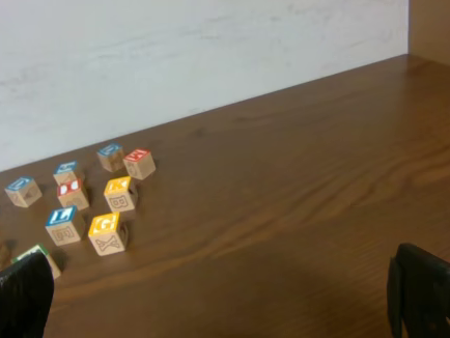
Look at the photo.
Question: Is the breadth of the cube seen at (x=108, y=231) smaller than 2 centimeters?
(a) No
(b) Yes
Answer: (a) No

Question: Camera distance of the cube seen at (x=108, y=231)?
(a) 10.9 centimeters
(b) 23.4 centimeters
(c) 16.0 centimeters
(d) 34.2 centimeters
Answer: (d) 34.2 centimeters

